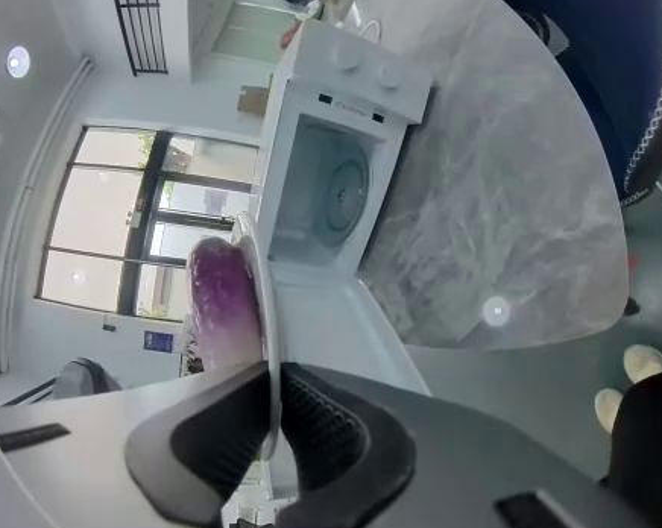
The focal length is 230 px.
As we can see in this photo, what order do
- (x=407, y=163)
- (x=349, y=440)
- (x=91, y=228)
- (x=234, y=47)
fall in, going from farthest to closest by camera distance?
(x=234, y=47) → (x=91, y=228) → (x=407, y=163) → (x=349, y=440)

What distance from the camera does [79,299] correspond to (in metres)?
2.299

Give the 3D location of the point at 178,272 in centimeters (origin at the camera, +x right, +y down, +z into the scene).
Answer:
(-238.9, 15.1, 311.9)

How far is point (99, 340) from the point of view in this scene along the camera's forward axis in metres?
2.306

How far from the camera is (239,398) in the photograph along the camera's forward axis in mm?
77

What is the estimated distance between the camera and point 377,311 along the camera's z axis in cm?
43.6

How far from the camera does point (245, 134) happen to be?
3.419 m

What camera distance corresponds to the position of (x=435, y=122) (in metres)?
0.361

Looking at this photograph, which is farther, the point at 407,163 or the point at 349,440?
the point at 407,163

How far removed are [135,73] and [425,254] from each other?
17.667 ft

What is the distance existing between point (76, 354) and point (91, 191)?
274.2 centimetres

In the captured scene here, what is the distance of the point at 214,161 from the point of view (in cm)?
345.7

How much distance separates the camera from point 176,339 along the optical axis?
2879 mm

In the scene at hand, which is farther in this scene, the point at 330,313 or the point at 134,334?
the point at 134,334

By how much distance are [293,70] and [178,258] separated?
372.2 cm

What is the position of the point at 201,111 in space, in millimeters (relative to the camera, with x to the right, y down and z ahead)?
(-2124, -2661, 3070)

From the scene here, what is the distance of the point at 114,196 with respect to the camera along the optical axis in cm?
266.3

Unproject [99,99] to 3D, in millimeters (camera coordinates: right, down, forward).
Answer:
(-3936, -2991, 2202)

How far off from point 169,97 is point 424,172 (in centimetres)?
466.5

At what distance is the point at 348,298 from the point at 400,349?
5.31 inches

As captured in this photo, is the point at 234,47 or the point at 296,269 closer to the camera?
the point at 296,269

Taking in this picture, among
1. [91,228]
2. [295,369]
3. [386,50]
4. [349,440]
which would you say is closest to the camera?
[349,440]

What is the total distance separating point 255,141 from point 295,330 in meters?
4.104
